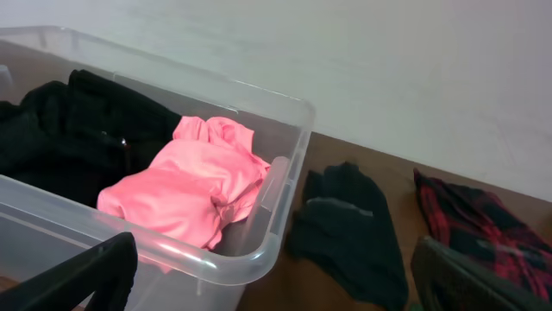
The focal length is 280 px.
Q: Figure out whether the dark garment @ <350, 225> lies left or right of the hand.
A: Right, as far as I can tell.
Q: How far must the jaws travel forward to reach the level of the plaid shirt @ <483, 225>? Use meters.
A: It's 0.242 m.
Q: What is the depth gap between the gripper fingertips and the dark garment @ <350, 225>, along the approach direction only? Use meters.
A: The dark garment @ <350, 225>: 0.191 m.
Q: By how much, and which way, is the plaid shirt @ <483, 225> off to the side of the gripper? Use meters.
A: For the plaid shirt @ <483, 225>: 0.292 m to the right.
